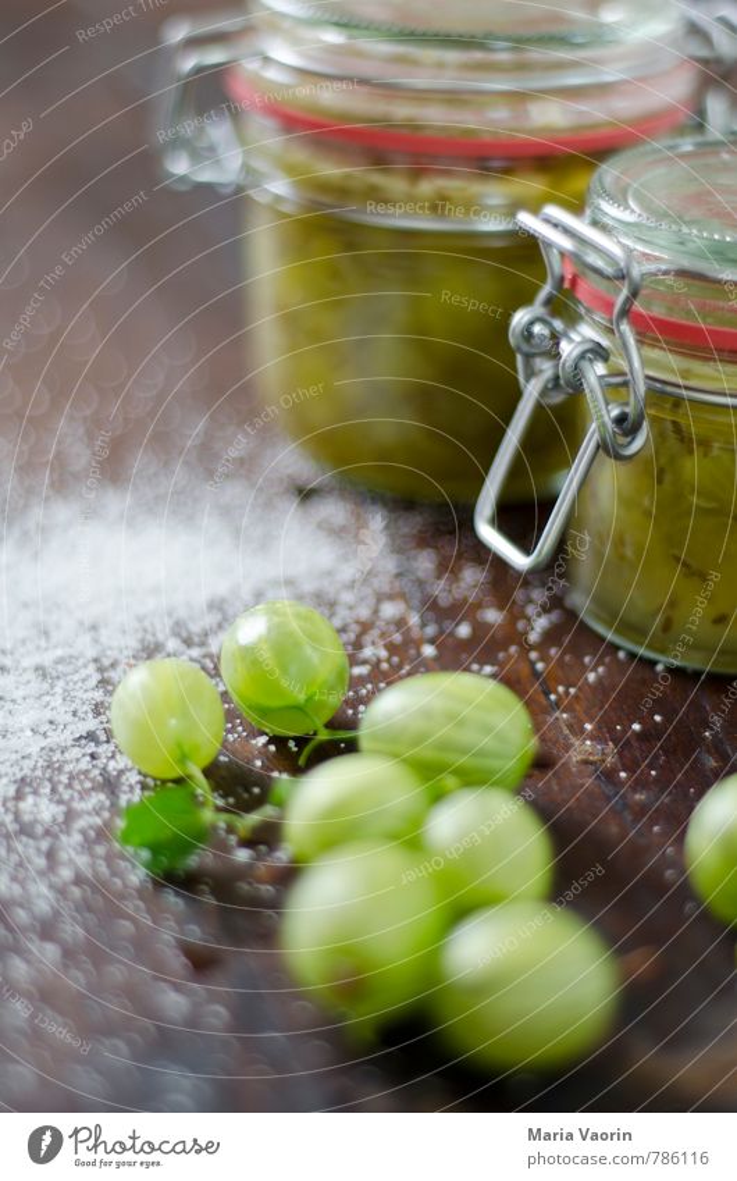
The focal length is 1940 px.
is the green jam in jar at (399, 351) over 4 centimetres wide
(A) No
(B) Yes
(B)
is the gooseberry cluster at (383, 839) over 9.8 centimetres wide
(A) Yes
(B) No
(B)
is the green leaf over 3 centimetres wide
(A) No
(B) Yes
(A)
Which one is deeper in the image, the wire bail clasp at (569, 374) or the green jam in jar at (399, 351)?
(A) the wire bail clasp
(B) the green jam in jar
(B)
